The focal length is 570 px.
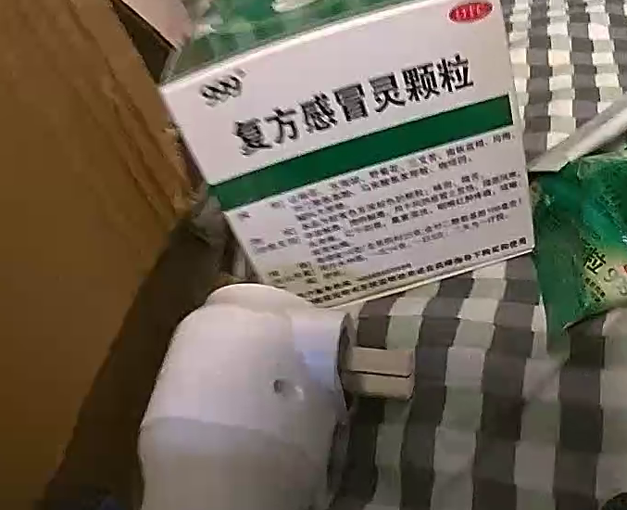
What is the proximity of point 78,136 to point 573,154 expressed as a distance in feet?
0.419

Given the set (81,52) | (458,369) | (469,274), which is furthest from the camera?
(469,274)

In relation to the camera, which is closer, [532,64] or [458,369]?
[458,369]

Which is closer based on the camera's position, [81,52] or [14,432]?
[14,432]

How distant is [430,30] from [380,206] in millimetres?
44

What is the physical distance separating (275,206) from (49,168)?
0.055 m

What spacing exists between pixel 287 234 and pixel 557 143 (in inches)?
3.96

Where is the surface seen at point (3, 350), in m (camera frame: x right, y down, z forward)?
(-0.053, 0.014, 0.086)

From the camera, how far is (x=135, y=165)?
11.7 centimetres

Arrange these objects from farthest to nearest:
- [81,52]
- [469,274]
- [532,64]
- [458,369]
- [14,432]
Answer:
[532,64] → [469,274] → [458,369] → [81,52] → [14,432]

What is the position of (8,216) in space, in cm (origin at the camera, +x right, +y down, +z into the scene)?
(-5.4, -0.8, 9.0)

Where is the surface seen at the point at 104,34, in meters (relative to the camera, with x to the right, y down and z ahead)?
(-0.046, -0.049, 0.113)

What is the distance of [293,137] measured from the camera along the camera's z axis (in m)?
0.124

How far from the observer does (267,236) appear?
14.0 centimetres

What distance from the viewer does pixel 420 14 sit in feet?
0.360

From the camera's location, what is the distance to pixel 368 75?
0.117 m

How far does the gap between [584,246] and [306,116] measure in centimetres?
6.9

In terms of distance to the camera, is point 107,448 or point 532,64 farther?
point 532,64

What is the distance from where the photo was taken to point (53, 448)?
0.091 m

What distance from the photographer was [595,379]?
0.112 m

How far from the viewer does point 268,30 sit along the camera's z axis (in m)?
0.120

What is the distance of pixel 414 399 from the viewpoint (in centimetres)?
12.8

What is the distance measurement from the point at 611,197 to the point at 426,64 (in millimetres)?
52
